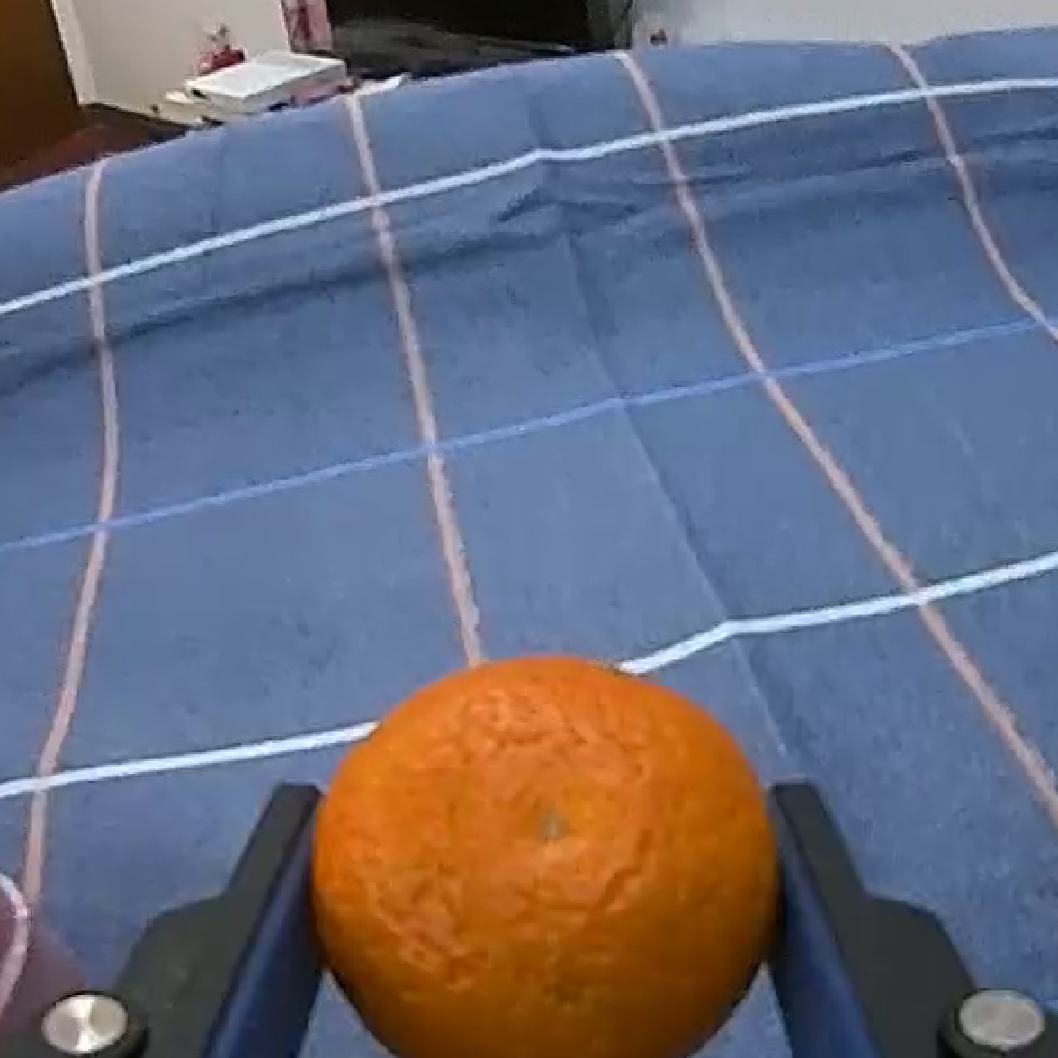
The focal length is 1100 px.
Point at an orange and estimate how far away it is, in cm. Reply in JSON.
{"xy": [549, 850], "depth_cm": 9.4}
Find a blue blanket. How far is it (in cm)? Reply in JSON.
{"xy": [898, 403], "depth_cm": 26.7}
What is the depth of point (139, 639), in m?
0.235
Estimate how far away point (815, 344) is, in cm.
29.3
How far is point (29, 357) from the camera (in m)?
0.306
